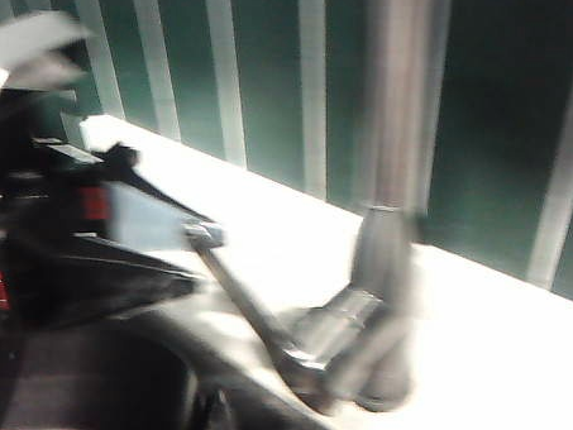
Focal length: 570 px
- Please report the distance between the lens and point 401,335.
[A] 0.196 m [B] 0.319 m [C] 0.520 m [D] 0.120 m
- [B]
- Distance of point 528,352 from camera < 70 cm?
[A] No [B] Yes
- [B]
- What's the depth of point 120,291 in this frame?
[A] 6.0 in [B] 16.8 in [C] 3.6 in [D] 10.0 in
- [D]
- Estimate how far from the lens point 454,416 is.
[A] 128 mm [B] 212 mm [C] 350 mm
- [C]
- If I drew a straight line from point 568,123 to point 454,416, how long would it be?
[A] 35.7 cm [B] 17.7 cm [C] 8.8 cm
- [B]
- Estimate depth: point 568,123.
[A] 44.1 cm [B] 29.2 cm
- [B]
